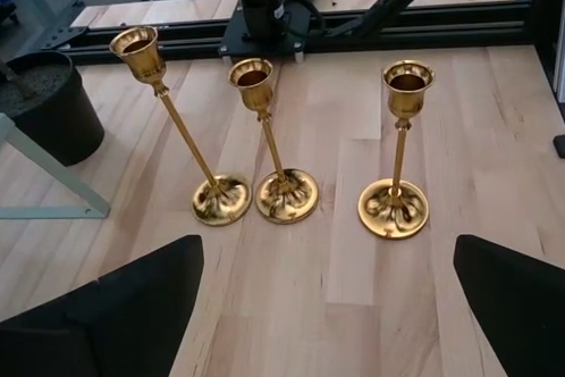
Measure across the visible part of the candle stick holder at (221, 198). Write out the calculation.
Physical span ≈ 19.7 cm
Edges: (134, 27), (233, 222)
Span in pixels = sqrt((233 - 134)^2 + (222 - 27)^2) = 219 px
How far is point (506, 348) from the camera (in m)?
0.086
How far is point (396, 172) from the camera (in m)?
0.309
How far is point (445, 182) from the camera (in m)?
0.372
